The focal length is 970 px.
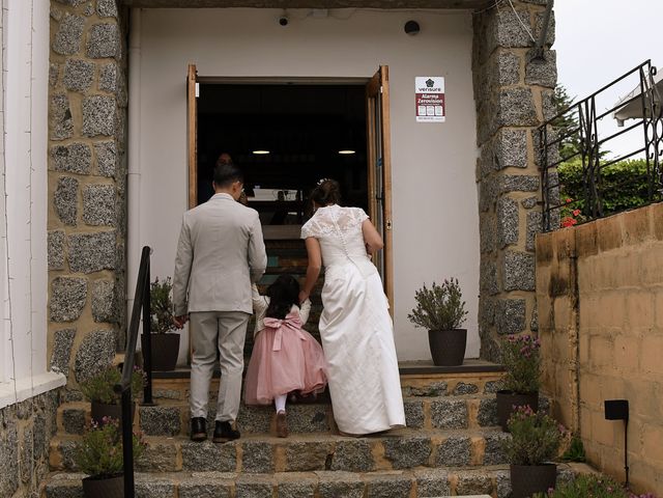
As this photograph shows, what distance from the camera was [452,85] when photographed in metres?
7.27

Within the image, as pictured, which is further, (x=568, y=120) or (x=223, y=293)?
(x=568, y=120)

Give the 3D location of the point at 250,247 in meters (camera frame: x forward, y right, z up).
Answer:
(5.59, -0.47, 0.01)

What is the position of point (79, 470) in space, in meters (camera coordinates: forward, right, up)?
(5.42, -1.41, -1.23)

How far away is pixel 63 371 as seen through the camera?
5.99 meters

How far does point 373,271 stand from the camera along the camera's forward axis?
5867 mm

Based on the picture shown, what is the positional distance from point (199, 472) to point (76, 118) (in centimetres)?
241

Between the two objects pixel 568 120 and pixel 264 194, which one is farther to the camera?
pixel 568 120

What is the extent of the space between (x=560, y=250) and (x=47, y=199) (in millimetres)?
3210

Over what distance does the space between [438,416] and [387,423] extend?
47 centimetres

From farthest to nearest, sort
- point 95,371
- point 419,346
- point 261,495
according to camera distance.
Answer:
point 419,346 → point 95,371 → point 261,495

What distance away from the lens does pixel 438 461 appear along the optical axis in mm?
5527

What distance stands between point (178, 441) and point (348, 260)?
1.45 metres

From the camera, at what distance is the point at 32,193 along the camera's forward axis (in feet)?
18.5

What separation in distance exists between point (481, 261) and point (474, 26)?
1749 mm

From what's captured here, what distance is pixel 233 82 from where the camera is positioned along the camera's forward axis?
7230 millimetres

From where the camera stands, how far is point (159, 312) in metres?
6.38

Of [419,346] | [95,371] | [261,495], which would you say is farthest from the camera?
[419,346]

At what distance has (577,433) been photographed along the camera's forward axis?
5723 mm

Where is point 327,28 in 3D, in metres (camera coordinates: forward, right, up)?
(7.25, -0.03, 1.64)

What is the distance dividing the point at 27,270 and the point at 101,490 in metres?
1.38

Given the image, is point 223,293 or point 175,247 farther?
point 175,247

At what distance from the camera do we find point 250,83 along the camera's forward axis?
725cm
